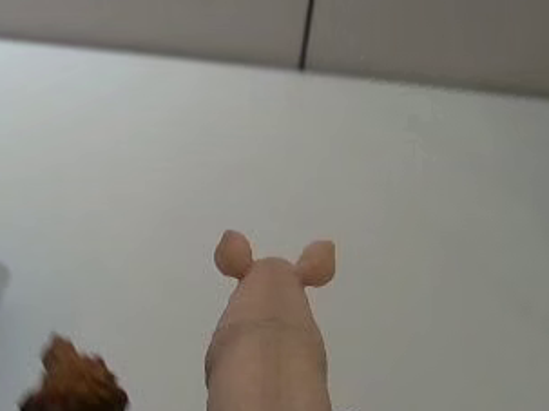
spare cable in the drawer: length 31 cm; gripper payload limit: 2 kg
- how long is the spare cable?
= 31 cm
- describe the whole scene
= A smooth pinkish figure that looks like a toy pig pokes up from the bottom edge, against a plain pale surface. A blurry reddish-brown object sits in the lower left corner. Along the top is a grey area split by a dark line.
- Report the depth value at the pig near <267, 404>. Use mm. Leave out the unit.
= 147
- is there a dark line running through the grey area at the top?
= Yes, a dark line runs through the grey area near the top of the photo.
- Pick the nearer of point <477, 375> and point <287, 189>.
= point <477, 375>
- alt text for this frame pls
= A pink pig-like figure with two rounded ears, seen on a pale surface with a blurry brown object nearby.
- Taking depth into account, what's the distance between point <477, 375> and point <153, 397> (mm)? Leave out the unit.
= 140
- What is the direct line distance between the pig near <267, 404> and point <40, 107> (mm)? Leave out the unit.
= 348
